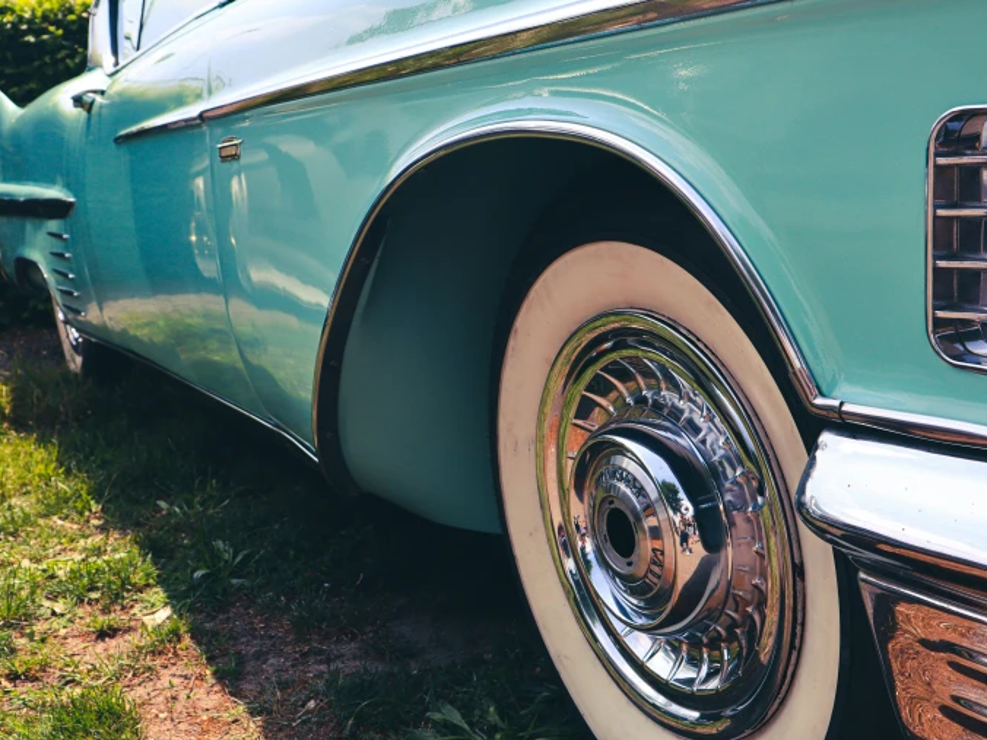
- the car door panel at (x=159, y=224) camera distance (centimetres): 335
